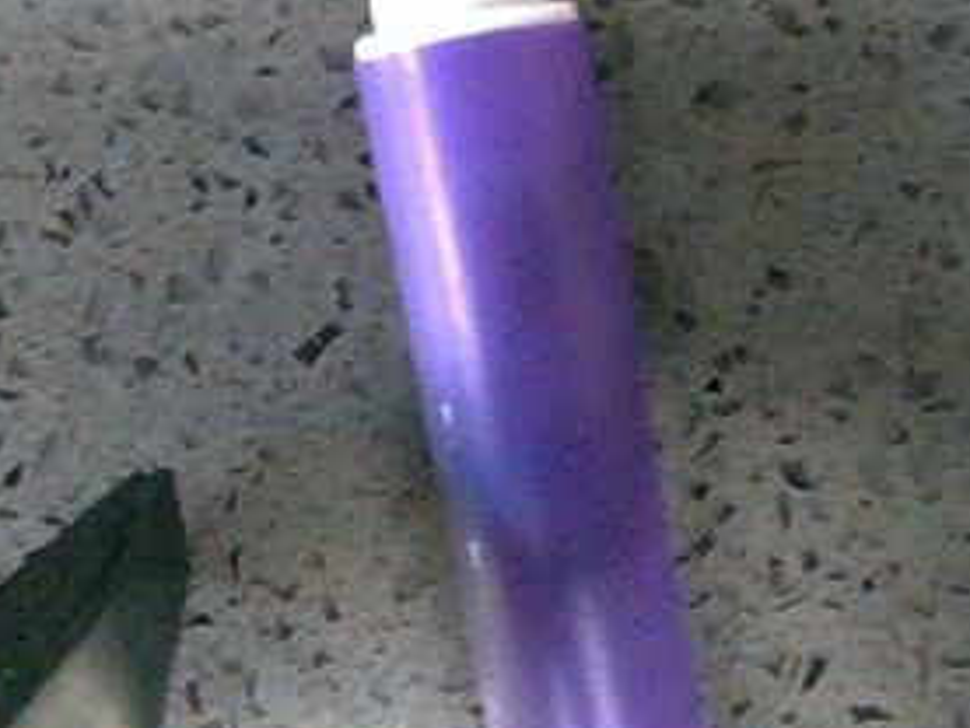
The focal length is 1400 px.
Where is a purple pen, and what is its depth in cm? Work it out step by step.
Position in the image: (558, 575)
Opposite edges: (449, 531), (663, 491)
Apparent size = sqrt((663 - 449)^2 + (531 - 491)^2) = 218 px
Real size: about 1.5 cm
Distance from the camera = focal length * real size / apparent size = 1400 * 1.5 / 218 = 9.6 cm
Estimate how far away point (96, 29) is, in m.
0.102
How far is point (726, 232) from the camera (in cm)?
10.2
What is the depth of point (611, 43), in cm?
10.1
